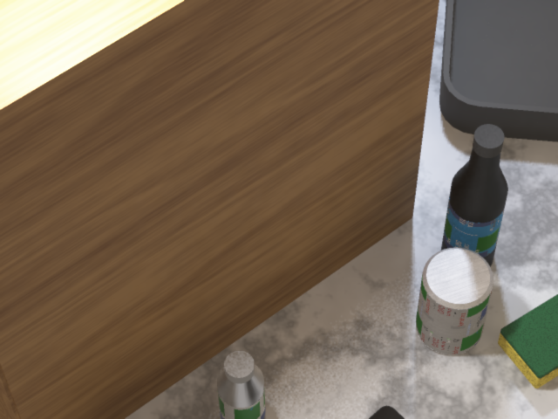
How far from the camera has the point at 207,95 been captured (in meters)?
1.240

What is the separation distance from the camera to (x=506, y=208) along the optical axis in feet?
5.624

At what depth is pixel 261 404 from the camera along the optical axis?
152.0 centimetres

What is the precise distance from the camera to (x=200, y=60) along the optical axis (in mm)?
1198

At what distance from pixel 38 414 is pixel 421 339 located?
43.0 cm

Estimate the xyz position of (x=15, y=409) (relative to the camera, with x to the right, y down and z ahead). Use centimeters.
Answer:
(-25.1, 19.0, 141.0)

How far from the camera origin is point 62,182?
46.82 inches

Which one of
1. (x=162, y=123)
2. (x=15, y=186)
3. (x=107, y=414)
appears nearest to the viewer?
(x=15, y=186)

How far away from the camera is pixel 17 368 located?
135.1 cm

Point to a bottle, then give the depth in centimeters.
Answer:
(478, 197), 153.8 centimeters

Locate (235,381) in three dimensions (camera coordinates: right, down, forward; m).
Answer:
(-0.043, 0.171, 1.472)

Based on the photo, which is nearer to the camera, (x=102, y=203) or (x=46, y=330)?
(x=102, y=203)

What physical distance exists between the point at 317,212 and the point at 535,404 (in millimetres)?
313

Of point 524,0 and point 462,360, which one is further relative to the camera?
point 524,0

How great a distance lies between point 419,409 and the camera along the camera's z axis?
157.8 cm

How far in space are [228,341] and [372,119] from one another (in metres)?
0.311

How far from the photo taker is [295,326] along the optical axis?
1.633 m

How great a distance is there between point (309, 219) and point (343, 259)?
5.61 inches
